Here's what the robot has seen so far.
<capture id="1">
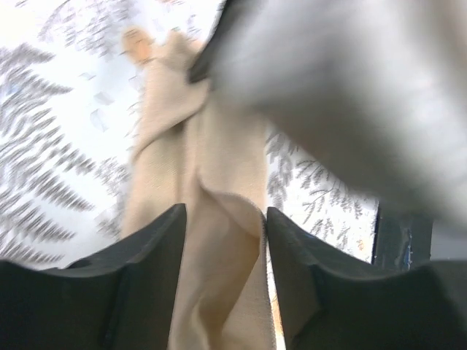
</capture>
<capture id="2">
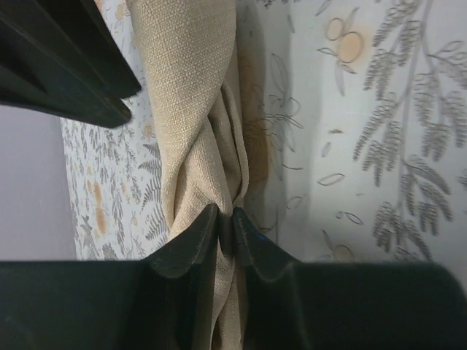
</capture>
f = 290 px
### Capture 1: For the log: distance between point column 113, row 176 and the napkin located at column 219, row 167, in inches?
2.6

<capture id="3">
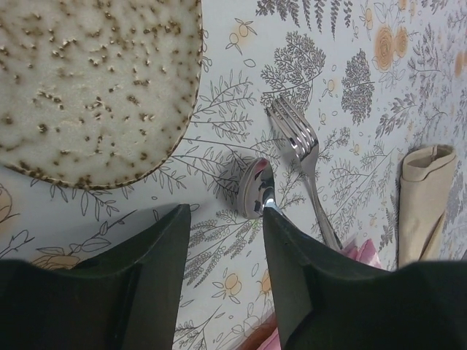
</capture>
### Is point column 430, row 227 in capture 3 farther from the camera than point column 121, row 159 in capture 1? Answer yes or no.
yes

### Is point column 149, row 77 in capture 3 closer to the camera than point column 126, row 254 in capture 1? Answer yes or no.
no

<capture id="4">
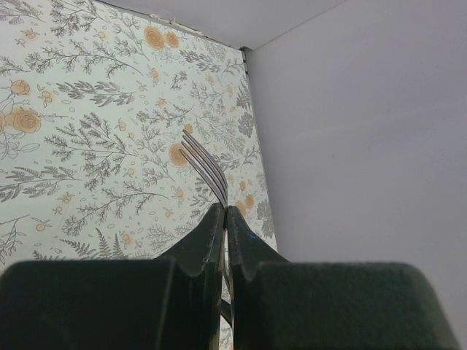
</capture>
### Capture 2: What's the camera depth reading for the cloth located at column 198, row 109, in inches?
5.0

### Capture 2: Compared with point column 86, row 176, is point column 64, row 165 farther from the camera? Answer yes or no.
yes

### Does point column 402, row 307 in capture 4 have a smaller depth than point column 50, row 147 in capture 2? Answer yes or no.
yes

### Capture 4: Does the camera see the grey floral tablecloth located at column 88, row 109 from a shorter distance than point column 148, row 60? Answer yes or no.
yes

